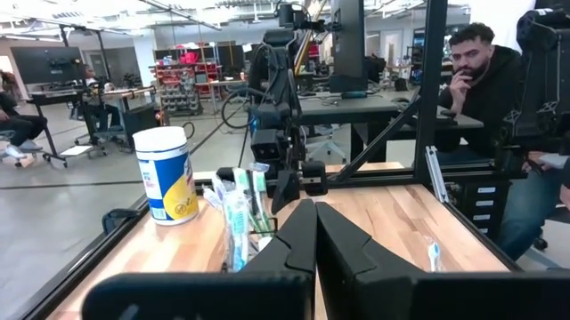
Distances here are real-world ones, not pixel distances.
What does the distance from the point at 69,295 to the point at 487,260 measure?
637 mm

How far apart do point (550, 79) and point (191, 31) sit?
14.179ft

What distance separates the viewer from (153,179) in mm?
582

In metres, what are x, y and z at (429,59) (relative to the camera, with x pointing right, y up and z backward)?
(0.314, 0.230, -0.632)

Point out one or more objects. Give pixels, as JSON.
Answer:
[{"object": "person", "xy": [485, 80]}]

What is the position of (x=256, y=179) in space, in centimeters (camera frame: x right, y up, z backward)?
(-4.1, -2.2, -38.9)

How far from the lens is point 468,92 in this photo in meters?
1.080

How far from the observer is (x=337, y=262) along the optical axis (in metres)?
0.072

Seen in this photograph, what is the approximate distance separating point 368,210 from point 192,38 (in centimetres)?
434.3

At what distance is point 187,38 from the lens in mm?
4157

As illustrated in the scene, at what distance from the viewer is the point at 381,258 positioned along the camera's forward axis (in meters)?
0.064

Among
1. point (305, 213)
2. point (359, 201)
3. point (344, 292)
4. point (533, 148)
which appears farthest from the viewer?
point (533, 148)

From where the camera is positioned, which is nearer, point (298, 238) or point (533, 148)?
point (298, 238)

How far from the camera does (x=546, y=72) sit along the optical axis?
0.673 meters

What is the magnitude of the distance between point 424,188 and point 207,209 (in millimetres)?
472

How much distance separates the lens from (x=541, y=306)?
0.118 feet

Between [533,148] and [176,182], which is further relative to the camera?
[533,148]

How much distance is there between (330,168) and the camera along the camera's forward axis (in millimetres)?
750
